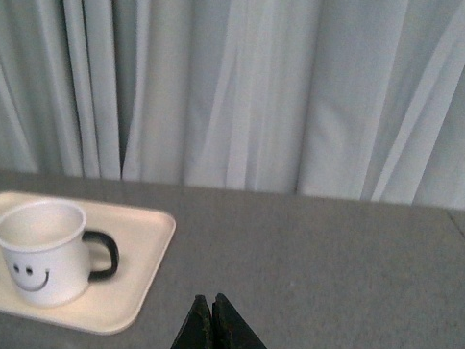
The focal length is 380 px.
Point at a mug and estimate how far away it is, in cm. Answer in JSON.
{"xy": [46, 253], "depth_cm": 37.6}
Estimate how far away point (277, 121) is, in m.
0.60
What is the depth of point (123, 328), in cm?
39.6
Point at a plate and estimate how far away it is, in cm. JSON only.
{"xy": [133, 263], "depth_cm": 49.0}
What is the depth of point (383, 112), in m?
0.52
